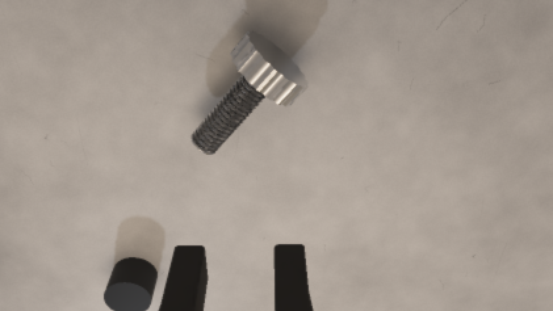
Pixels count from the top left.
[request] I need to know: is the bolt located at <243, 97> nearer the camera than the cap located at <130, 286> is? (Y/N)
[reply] Y
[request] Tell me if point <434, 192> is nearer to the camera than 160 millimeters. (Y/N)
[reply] N
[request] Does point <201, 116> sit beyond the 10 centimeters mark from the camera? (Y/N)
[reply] Y
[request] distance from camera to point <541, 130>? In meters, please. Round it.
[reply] 0.27 meters
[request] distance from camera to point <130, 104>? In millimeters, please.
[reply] 252 millimeters
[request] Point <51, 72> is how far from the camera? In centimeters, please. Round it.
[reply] 24 centimeters
